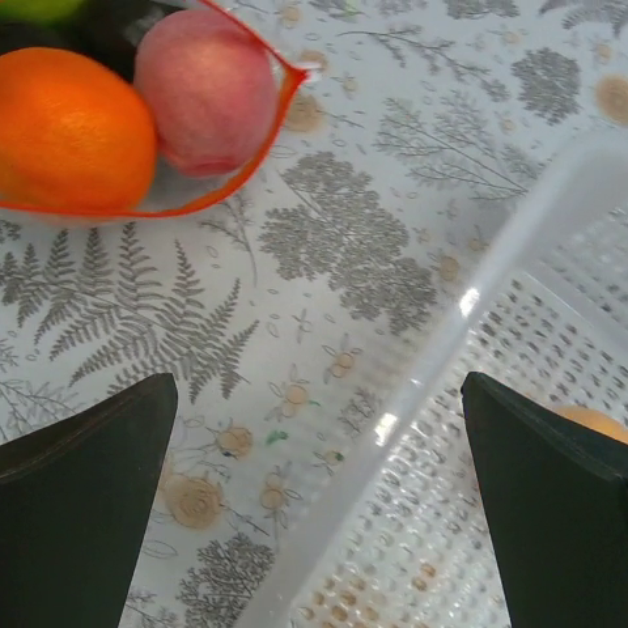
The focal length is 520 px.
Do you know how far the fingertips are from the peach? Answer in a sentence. It's 16.9 cm.
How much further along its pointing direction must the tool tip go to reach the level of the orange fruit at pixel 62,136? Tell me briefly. 12.1 cm along the approach axis.
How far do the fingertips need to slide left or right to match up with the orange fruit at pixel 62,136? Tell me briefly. Should be 11.2 cm left.
